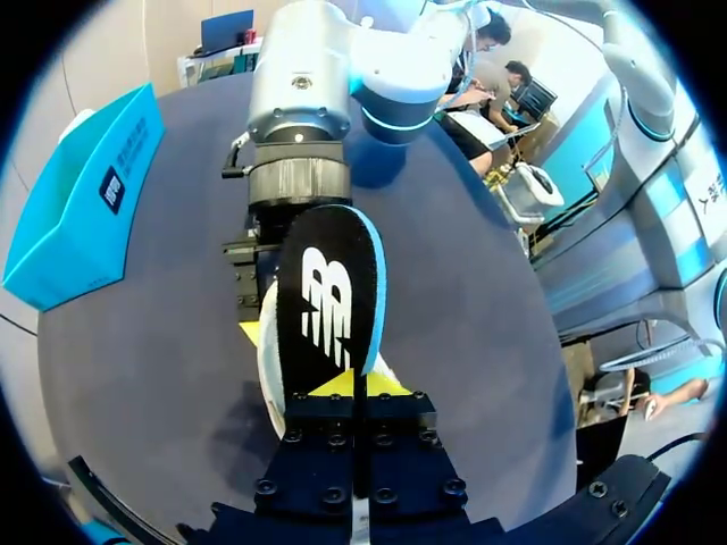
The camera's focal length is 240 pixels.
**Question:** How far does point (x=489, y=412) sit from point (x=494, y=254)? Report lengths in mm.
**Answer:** Roughly 243 millimetres.

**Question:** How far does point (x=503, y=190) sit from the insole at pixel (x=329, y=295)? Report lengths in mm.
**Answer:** Roughly 1707 millimetres.

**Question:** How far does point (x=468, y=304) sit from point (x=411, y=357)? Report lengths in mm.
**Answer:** Roughly 111 millimetres.

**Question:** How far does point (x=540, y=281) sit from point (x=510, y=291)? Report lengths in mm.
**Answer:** Roughly 428 millimetres.

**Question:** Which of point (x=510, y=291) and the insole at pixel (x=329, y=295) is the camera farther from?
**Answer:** Point (x=510, y=291).

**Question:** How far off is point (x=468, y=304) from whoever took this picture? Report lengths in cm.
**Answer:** Roughly 30.0 centimetres.

